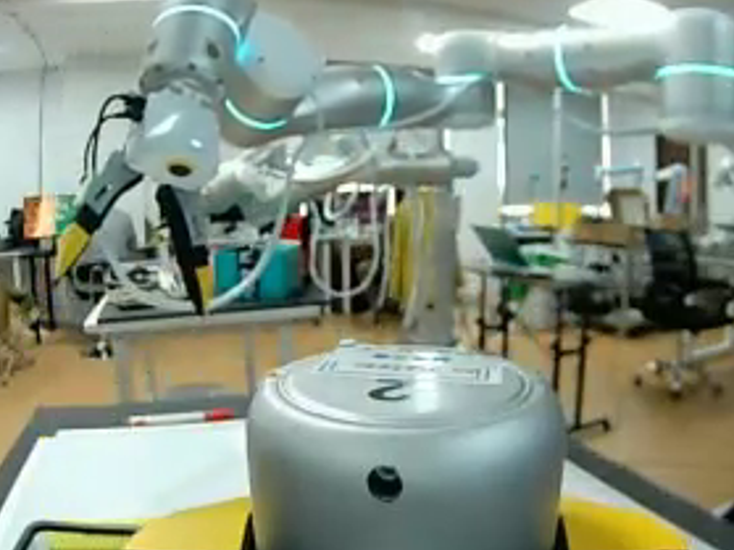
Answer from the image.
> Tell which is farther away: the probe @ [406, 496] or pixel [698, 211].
Pixel [698, 211]
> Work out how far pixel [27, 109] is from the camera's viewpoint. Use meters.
4.34 m
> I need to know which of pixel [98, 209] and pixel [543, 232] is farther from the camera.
Pixel [543, 232]
